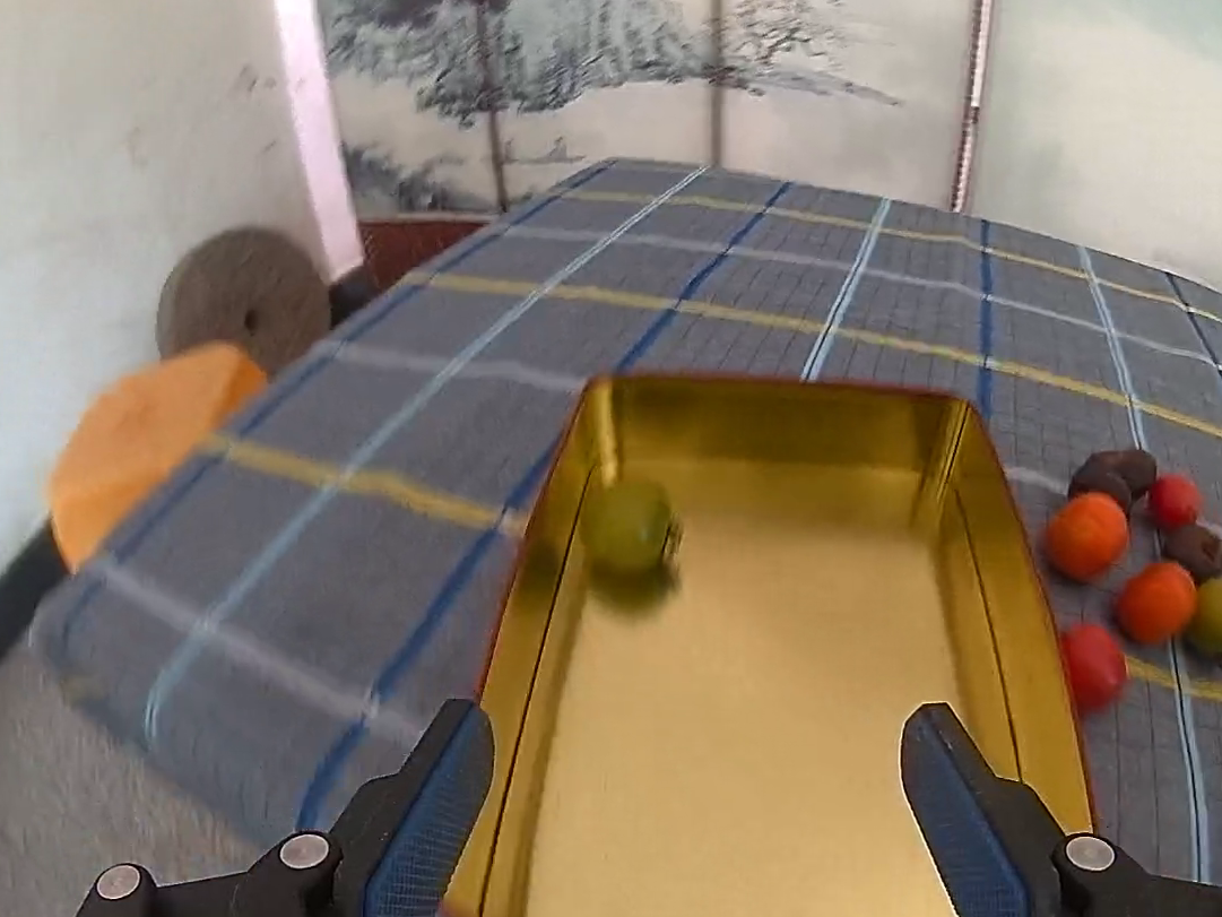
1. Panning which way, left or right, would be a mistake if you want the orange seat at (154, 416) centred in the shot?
right
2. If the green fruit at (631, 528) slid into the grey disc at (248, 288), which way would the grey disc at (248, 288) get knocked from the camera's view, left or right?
left
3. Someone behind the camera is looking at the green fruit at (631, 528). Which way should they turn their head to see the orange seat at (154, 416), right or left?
left
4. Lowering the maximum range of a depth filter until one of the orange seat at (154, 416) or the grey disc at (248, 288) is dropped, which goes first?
the grey disc
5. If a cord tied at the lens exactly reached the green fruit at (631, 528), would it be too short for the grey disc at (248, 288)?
yes
